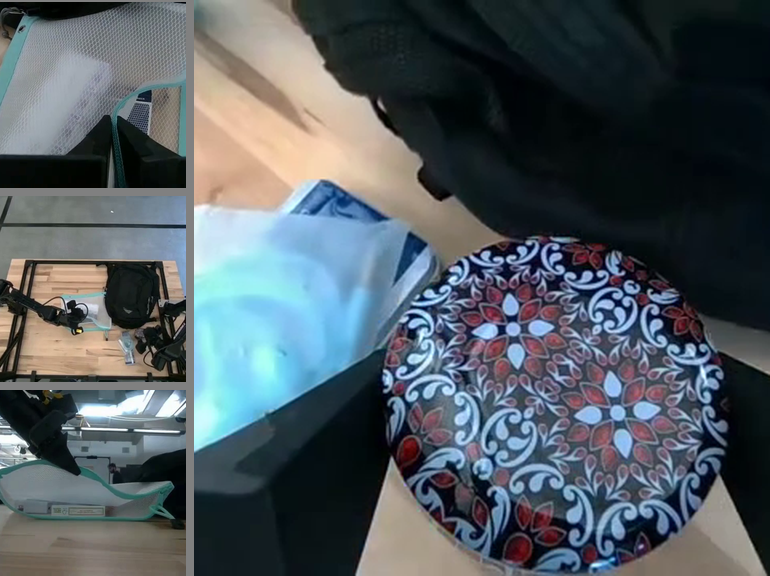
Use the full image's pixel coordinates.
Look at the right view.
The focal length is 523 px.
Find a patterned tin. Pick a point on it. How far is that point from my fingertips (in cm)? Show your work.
Where the fingertips would meet: at (554, 379), depth: about 10.9 cm
Patterned tin: at (552, 399), depth: about 8.6 cm
Ahead = object depth - fingertip depth = 8.6 - 10.9 = -2.3 cm
Right of the fingertips: about -0.2 cm
Down from the fingertips: about -0.1 cm
Distance = sqrt(ahead^2 + right^2 + down^2) = sqrt((-2.3)^2 + (-0.2)^2 + (-0.1)^2) = 2.3 cm
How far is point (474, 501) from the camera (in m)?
0.08
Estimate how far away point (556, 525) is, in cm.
7.8
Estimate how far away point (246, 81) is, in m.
0.20
